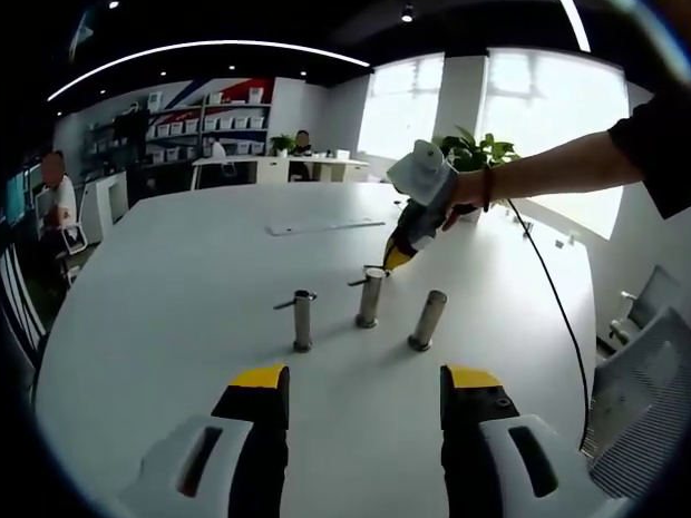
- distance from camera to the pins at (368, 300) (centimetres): 24
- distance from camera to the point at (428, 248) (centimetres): 49
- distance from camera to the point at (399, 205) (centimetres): 83
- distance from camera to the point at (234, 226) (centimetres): 48
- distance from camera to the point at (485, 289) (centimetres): 36
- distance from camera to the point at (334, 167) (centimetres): 334
